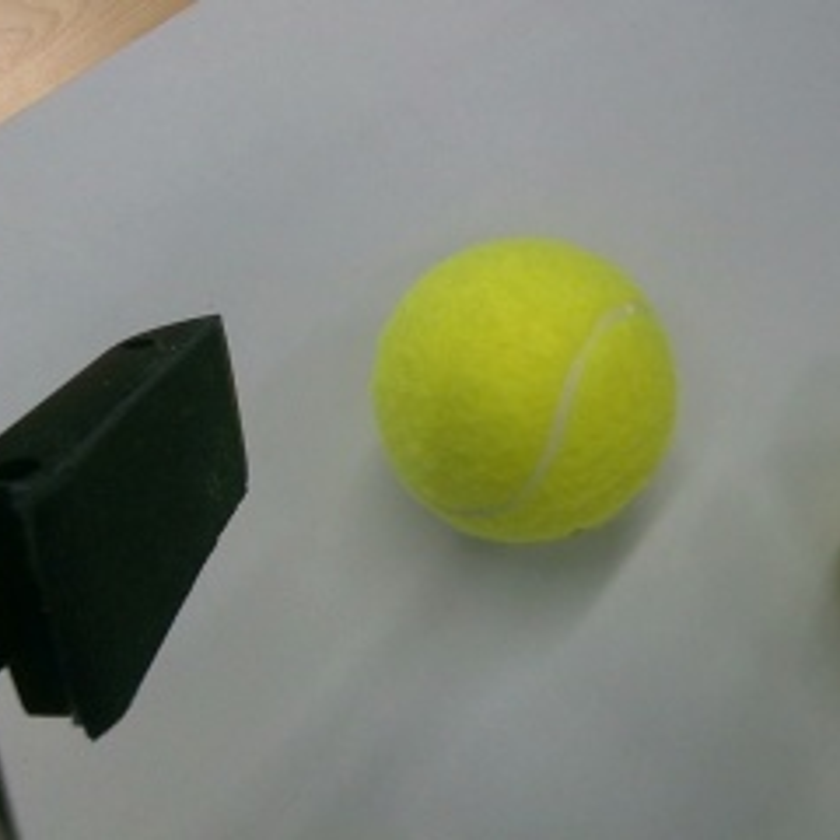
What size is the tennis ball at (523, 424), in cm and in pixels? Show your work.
Physical size ≈ 6.0 cm
Endpoints: (523, 239), (523, 540)
Size in the image = 540 - 239 = 301 px
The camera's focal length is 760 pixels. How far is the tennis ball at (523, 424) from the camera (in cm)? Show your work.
Distance from the camera = focal length · physical size / size in the image = 760 · 6.0 / 301 = 15.1 cm
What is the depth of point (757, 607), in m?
0.187
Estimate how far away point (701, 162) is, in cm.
24.1
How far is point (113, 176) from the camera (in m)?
0.223
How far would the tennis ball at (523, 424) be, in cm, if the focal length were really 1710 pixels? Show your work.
Distance from the camera = focal length · physical size / size in the image = 1710 · 6.0 / 301 = 34.1 cm
